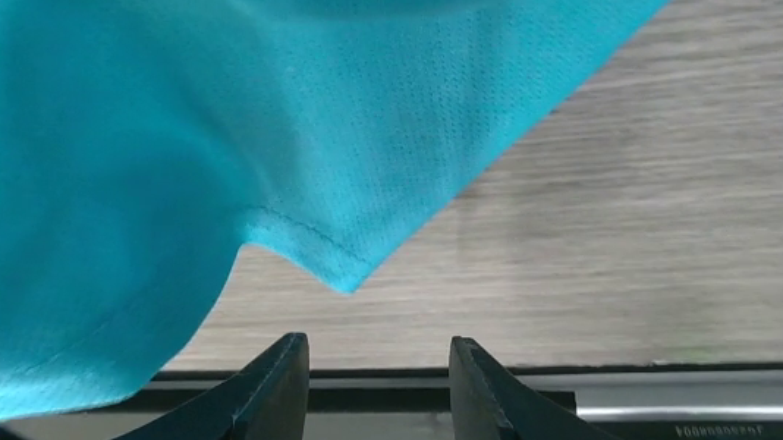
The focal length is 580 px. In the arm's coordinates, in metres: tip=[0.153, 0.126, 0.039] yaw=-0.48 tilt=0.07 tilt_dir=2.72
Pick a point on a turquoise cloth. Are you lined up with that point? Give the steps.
Turquoise cloth: pixel (292, 59)
Spot straight below the gripper: (386, 258)
Gap right in the picture: about -0.019 m
Gap up in the picture: about 0.067 m
Picture right, in the arm's axes = (cos(yaw), sin(yaw)) = (cos(-0.48), sin(-0.48)) = (0.887, -0.462)
Picture up, in the arm's axes = (-sin(yaw), cos(yaw)) = (0.462, 0.887)
Move = gap right * picture right + gap up * picture up = -0.019 * (0.887, -0.462) + 0.067 * (0.462, 0.887) = (0.014, 0.068) m
Target = tip + move = (0.153, 0.126) + (0.014, 0.068) = (0.167, 0.194) m
Distance to move = sqrt(0.014^2 + 0.068^2) = 0.069 m
Lined up (within 0.02 m)? 0.069 >= 0.02, so no
